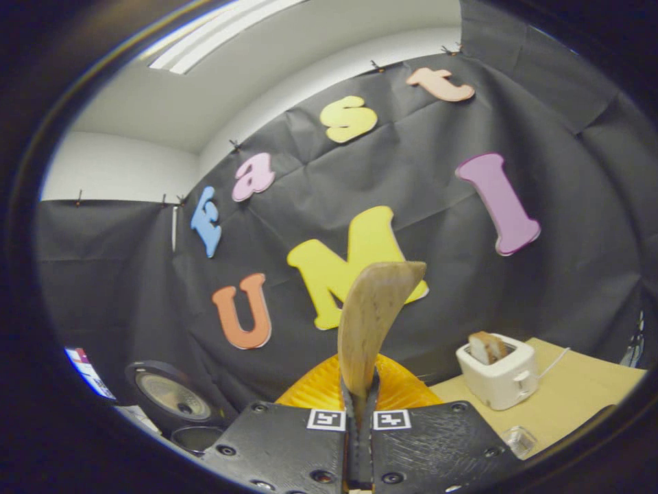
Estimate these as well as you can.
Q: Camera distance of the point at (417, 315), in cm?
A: 53.4
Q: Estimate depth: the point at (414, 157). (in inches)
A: 23.6
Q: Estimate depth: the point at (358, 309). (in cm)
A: 8.7
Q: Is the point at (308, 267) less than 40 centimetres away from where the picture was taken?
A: no
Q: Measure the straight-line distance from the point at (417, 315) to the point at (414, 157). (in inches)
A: 20.4
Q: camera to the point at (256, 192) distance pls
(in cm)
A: 87.0
